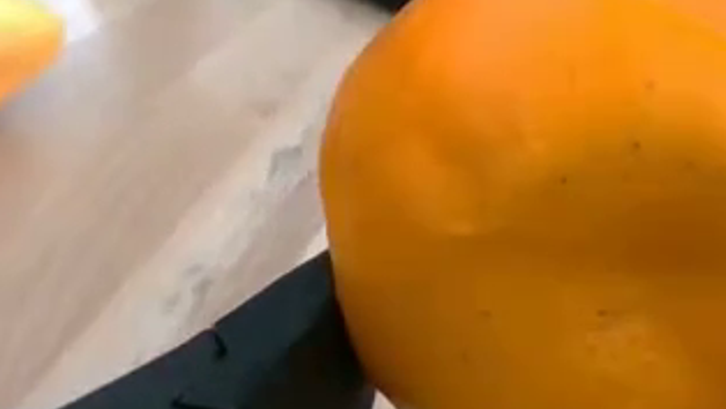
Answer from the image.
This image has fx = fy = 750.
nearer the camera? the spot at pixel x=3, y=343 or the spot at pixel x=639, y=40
spot at pixel x=639, y=40
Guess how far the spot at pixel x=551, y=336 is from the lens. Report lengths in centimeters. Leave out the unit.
7.2
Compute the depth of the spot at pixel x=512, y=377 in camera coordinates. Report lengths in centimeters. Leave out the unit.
7.5
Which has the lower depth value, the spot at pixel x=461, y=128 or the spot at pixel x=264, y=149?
spot at pixel x=461, y=128
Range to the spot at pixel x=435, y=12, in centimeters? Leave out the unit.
7.8
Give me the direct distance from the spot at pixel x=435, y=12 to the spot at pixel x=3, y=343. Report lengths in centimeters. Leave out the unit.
20.2
